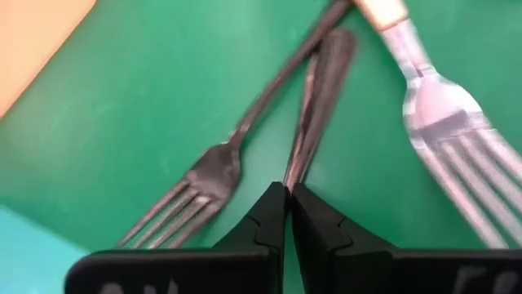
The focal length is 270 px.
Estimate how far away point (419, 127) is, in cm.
10.5
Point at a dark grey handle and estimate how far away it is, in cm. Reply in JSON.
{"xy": [321, 90], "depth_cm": 11.9}
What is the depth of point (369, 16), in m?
0.121
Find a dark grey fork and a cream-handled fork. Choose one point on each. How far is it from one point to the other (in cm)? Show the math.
Dark grey fork: pixel (204, 176), depth: about 12.6 cm
Cream-handled fork: pixel (444, 122), depth: about 10.2 cm
Difference in the image plane: about 10.2 cm
Depth difference = 12.6 - 10.2 = 2.4 cm
Total distance = sqrt(difference in the image plane^2 + depth difference^2) = sqrt(10.2^2 + 2.4^2) = 10.5 cm
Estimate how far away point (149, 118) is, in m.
0.147
